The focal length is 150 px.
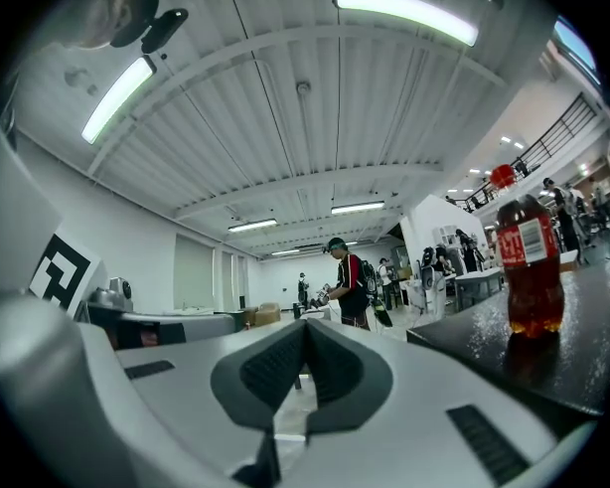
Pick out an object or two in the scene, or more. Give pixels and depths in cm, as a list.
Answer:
- person [348,280]: 152.0 cm

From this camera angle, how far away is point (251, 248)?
4679 mm

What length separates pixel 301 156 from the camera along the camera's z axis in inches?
78.43

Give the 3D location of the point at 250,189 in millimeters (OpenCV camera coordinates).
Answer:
(-943, -954, 2446)

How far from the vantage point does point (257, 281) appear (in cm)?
462.1

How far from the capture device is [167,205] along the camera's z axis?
2.37 meters

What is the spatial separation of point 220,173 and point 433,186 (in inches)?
155.39

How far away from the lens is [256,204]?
3.03 metres

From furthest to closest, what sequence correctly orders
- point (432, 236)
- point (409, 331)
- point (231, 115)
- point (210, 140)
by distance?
point (432, 236) → point (210, 140) → point (231, 115) → point (409, 331)

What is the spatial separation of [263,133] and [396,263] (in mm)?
4534

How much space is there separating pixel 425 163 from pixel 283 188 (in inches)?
103.63

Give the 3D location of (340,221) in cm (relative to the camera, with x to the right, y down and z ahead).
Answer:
(96.5, -62.5, 401.3)

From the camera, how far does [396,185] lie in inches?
108.06

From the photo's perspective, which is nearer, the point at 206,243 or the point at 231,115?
the point at 231,115

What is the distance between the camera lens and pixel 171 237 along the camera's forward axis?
269.7cm

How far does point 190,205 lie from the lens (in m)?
2.58

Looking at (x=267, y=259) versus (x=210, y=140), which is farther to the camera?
(x=267, y=259)

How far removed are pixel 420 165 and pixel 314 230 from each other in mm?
3147
